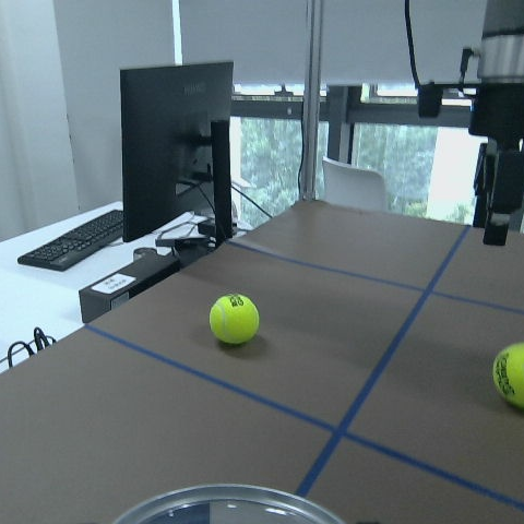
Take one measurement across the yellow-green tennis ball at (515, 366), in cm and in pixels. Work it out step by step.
Physical size ≈ 6.7 cm
Opposite edges: (515, 344), (515, 405)
Apparent size = 405 − 344 = 61 px
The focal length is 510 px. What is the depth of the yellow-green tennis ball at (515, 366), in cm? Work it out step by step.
Distance = focal length × physical size ÷ apparent size = 510 × 6.7 ÷ 61 = 56.0 cm
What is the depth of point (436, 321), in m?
0.747
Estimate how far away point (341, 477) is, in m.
0.481
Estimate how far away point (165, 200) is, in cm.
108.8
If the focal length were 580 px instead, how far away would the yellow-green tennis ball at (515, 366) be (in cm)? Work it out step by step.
Distance = focal length × physical size ÷ apparent size = 580 × 6.7 ÷ 61 = 63.7 cm
